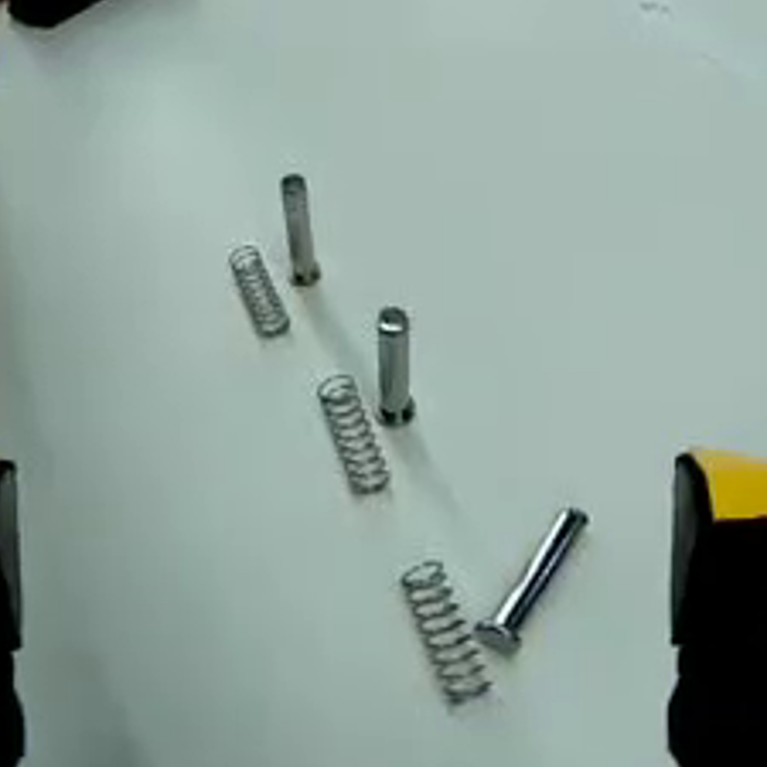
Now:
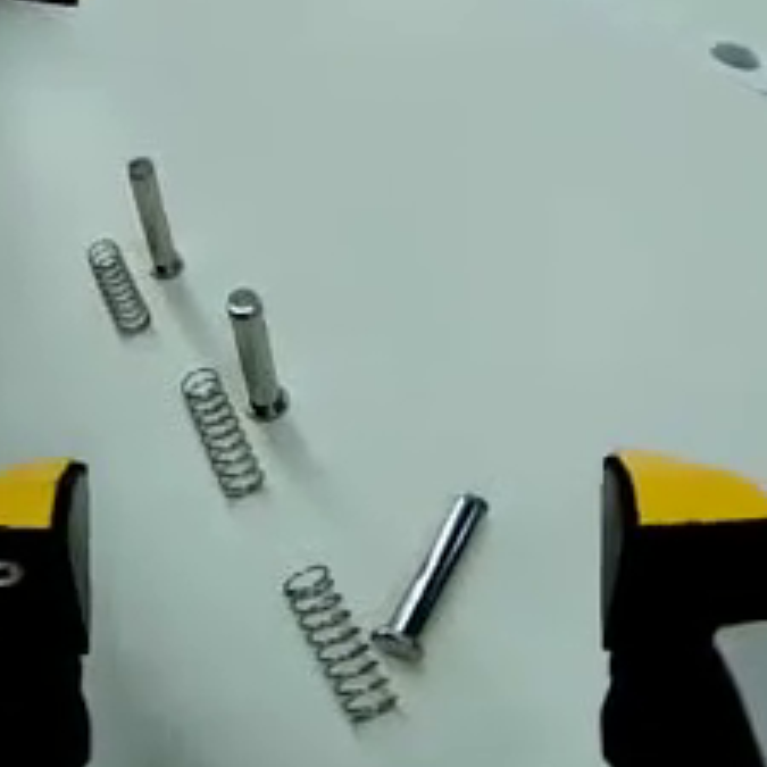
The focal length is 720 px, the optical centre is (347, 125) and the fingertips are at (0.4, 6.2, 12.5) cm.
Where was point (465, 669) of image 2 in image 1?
[556, 664]
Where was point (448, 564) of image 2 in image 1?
[548, 569]
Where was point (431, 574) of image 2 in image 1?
[532, 576]
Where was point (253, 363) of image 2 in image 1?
[390, 373]
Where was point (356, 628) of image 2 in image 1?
[461, 620]
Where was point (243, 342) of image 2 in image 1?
[386, 355]
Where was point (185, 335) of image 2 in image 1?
[322, 342]
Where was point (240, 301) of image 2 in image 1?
[390, 319]
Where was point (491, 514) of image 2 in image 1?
[589, 528]
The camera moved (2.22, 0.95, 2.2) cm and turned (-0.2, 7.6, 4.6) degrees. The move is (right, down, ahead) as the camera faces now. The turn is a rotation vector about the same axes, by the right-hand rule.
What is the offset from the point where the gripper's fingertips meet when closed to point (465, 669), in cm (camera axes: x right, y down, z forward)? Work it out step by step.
Same point in image 1: (556, 664)
Lens distortion: too large to triangulate
Estimated depth: about 16.4 cm
Right of the camera: about 3.4 cm
Down from the camera: about 15.9 cm
From the fingertips = (right, down, depth) - fingertips = (3.4, 15.9, 16.4) - (0.4, 6.2, 12.5) = (3.0, 9.7, 3.9) cm
If I closed now, would that point be between the fingertips? no
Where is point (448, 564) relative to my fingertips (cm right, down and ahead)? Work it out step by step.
Same point in image 1: (548, 569)
Lens distortion: too large to triangulate
Estimated depth: about 19.0 cm
Right of the camera: about 3.1 cm
Down from the camera: about 13.5 cm
From the fingertips = (right, down, depth) - fingertips = (3.1, 13.5, 19.0) - (0.4, 6.2, 12.5) = (2.7, 7.3, 6.5) cm
If I closed now, would that point be between the fingertips? no
